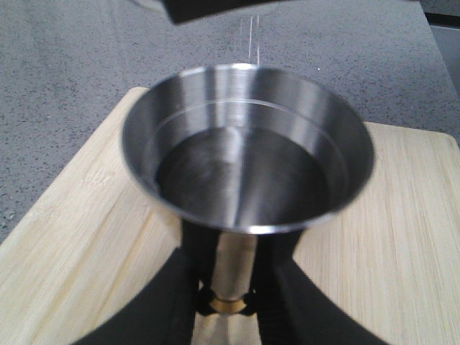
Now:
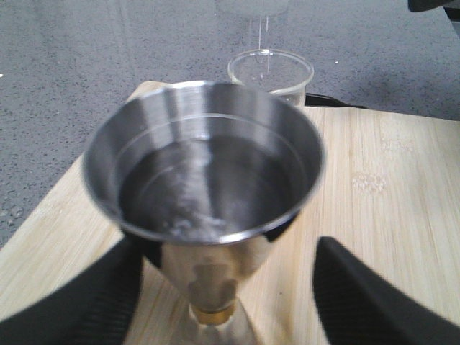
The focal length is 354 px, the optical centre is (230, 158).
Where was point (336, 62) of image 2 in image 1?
[318, 69]
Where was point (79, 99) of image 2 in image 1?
[69, 103]
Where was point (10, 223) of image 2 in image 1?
[3, 225]
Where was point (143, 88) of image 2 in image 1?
[132, 93]
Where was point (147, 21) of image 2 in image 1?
[137, 24]
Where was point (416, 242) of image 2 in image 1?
[379, 245]
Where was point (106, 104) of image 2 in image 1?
[96, 108]
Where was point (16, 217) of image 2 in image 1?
[9, 219]
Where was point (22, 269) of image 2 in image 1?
[16, 269]
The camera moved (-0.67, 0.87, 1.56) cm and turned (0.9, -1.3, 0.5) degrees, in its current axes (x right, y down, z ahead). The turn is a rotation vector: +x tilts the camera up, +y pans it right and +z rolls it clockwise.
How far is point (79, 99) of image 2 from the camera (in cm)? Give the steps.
In image 1: (69, 103)
Lens distortion: small
Corrected for the turn = (69, 103) rotated by (-0.9, 1.3, -0.5) degrees = (79, 111)
Disparity in y = 111 - 99 = 12 px
Pixels from centre = 111 - 158 = -47 px
Depth = (focal length × move down - pixels from centre × move ahead) / disparity = (354 × 0.87 - (-47) × 1.56) / 12 = (307.98 - (-73.32)) / 12 = 381.3 / 12 = 31.8 cm
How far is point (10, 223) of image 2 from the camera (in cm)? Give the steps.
In image 1: (3, 225)
Lens distortion: small
Corrected for the turn = (3, 225) rotated by (-0.9, 1.3, -0.5) degrees = (14, 232)
Disparity in y = 232 - 223 = 9 px, too small to triangulate
Depth ≈ 21.5 cm
